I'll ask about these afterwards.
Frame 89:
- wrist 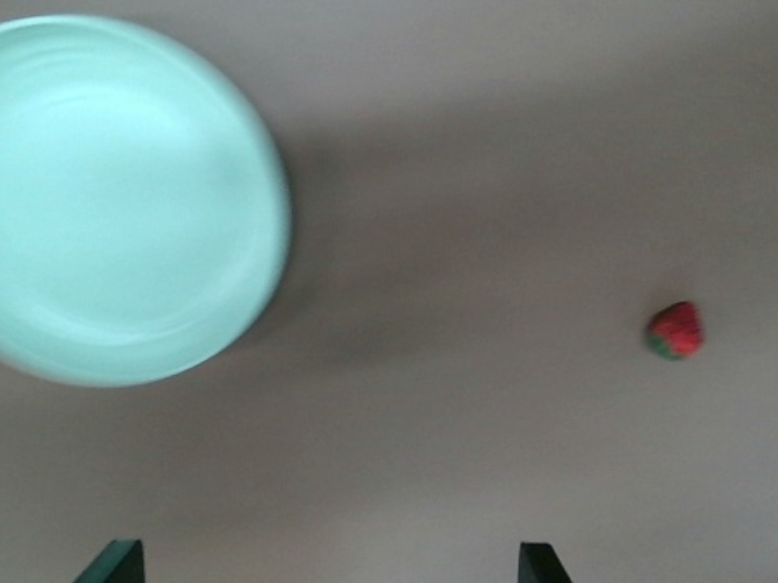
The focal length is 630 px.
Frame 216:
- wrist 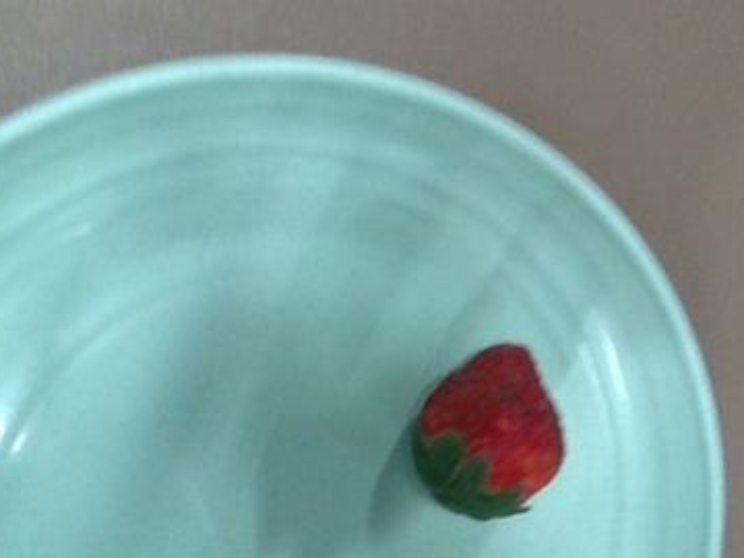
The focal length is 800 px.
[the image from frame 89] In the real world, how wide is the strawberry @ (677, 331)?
around 36 mm

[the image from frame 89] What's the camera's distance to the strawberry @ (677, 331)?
around 405 mm

